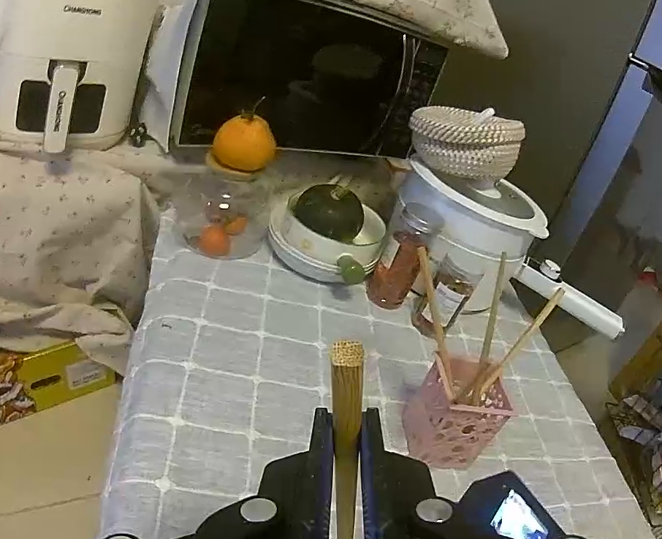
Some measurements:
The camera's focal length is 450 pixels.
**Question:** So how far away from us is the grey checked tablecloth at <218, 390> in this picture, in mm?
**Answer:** 438 mm

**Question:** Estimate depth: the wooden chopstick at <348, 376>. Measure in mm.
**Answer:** 112 mm

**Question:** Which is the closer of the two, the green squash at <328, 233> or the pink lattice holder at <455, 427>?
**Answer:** The pink lattice holder

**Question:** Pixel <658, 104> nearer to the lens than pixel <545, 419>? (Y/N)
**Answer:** N

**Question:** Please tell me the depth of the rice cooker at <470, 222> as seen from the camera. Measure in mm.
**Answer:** 595 mm

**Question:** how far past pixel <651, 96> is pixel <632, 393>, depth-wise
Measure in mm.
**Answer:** 151 mm

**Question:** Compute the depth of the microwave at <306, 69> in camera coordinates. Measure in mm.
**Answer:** 634 mm

